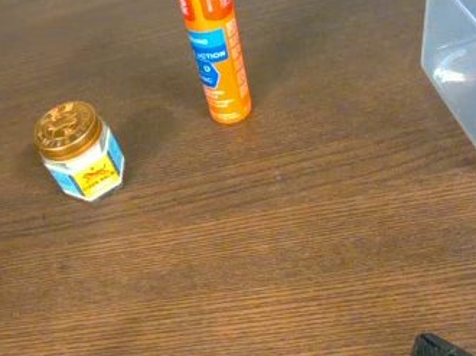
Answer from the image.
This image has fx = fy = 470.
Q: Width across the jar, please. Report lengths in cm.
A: 4.2
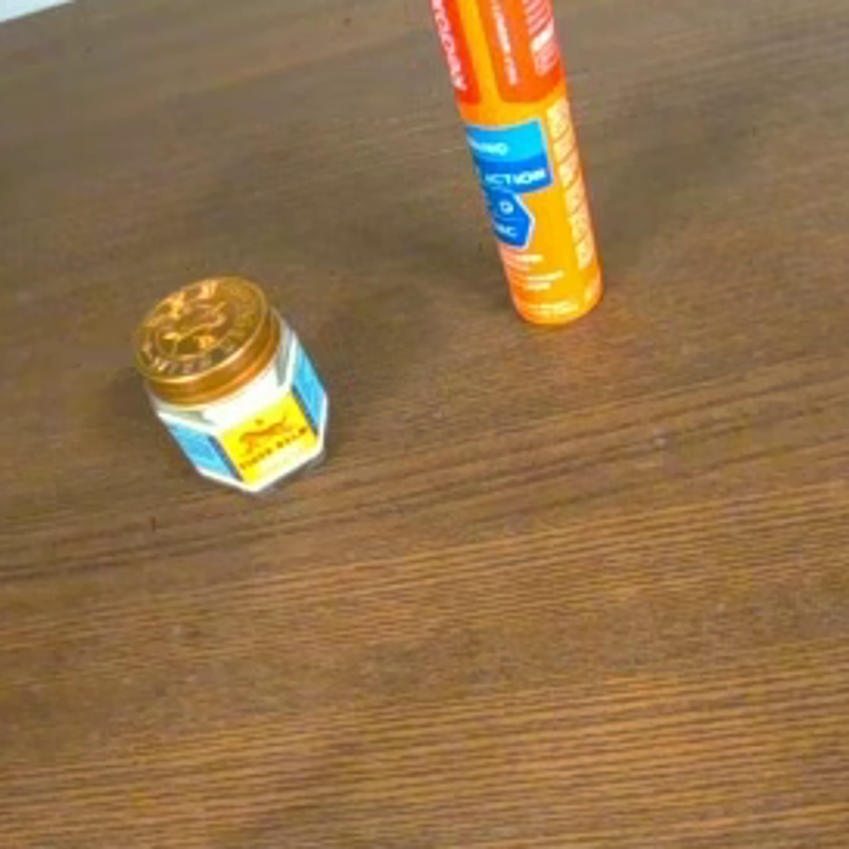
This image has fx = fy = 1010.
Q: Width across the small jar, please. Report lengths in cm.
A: 4.2
